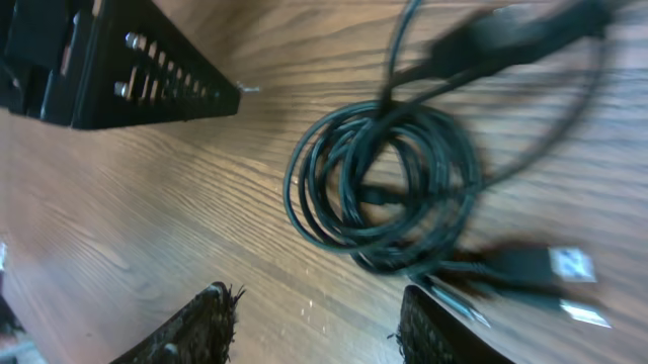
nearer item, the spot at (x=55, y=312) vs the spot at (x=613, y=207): the spot at (x=613, y=207)
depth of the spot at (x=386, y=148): 20 cm
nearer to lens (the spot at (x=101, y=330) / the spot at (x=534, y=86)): the spot at (x=534, y=86)
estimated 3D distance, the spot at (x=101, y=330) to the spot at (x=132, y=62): 42 cm
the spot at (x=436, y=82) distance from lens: 19 cm
